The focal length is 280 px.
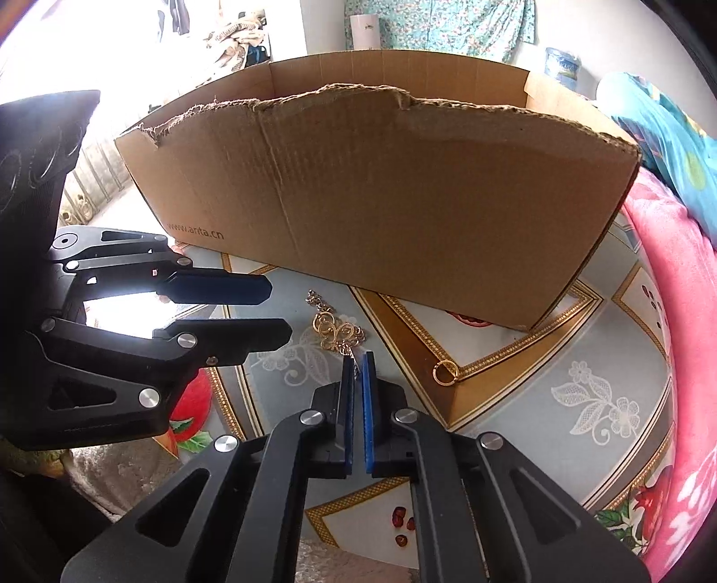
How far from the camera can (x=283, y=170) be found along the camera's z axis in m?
0.106

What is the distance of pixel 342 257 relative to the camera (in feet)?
0.469

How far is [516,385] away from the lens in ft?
0.383

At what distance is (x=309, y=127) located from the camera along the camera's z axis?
0.278ft

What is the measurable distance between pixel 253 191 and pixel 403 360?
0.372 feet

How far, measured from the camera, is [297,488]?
0.054 m

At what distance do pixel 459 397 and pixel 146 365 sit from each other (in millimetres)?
132

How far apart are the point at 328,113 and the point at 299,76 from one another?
10.45 inches

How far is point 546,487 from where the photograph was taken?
4.4 centimetres

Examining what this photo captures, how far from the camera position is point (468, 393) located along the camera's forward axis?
12.0 centimetres

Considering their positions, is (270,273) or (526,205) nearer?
(526,205)

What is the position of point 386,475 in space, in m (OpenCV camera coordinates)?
(0.009, 0.053, 0.069)

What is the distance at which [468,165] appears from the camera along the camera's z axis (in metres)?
0.077

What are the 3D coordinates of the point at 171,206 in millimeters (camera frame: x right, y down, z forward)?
(-137, -67, 164)

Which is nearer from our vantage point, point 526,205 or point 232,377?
point 526,205

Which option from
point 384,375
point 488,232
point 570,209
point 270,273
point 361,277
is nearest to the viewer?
point 570,209

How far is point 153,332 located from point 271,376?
6.6 cm

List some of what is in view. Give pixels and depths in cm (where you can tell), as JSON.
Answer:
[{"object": "torn brown cardboard box", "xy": [381, 201], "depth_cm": 10.4}, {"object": "looped filigree pendant", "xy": [337, 332], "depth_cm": 14.5}, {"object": "small gold ring", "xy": [445, 372]}]
